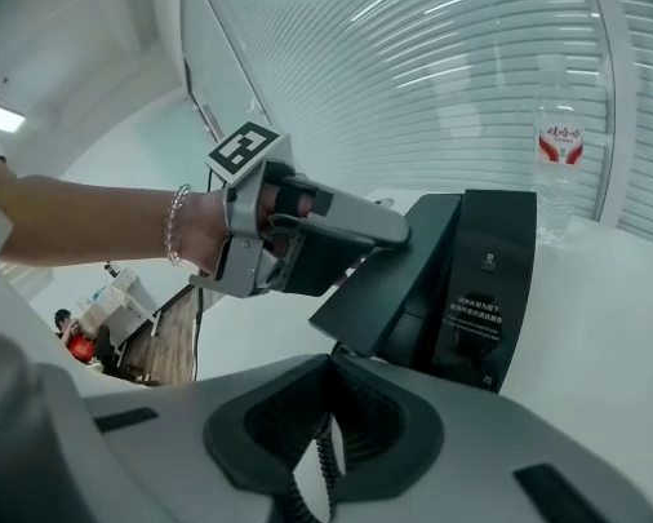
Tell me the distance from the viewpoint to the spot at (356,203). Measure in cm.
13.9 centimetres, roughly.
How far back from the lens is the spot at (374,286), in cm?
Looks like 13.8 centimetres.
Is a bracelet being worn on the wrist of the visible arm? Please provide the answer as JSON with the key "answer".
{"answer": "yes"}
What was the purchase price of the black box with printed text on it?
The photo cannot show its price.
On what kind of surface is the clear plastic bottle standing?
A white tabletop
